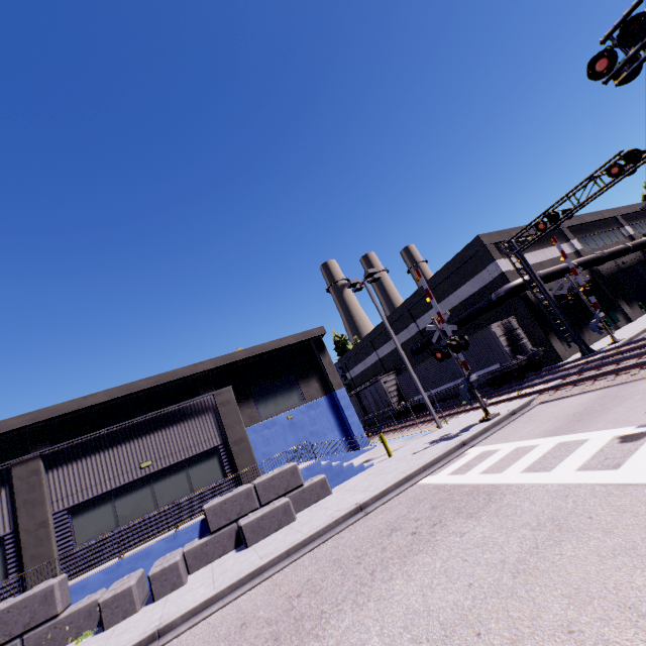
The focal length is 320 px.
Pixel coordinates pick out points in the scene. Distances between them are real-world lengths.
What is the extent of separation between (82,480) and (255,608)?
10705mm

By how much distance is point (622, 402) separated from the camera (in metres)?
9.67

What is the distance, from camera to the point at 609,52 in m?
8.71

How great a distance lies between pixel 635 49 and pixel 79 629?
22964mm

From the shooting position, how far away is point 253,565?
9125 mm

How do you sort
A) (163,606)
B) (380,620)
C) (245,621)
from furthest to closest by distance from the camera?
(163,606), (245,621), (380,620)

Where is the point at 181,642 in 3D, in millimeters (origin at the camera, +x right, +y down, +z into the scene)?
(-3161, 7120, 7199)

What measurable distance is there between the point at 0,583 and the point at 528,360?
86.3 feet

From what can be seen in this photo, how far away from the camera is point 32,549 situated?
12102 mm

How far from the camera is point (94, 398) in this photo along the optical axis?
833 inches

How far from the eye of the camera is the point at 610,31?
348 inches

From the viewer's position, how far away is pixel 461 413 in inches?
767

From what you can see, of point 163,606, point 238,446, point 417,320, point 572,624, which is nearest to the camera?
point 572,624

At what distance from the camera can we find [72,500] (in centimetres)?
1320

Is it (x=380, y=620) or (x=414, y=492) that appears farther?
(x=414, y=492)

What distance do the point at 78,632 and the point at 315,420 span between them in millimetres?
17781

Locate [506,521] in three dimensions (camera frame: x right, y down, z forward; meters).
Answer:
(3.45, 3.73, 6.08)

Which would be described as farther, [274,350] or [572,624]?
[274,350]

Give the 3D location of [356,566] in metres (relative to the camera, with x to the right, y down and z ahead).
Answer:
(0.73, 5.27, 6.98)

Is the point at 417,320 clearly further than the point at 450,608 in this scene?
Yes

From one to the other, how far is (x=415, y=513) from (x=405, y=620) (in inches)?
157

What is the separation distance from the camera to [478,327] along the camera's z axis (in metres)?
27.5

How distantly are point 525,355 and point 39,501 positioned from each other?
25.9m
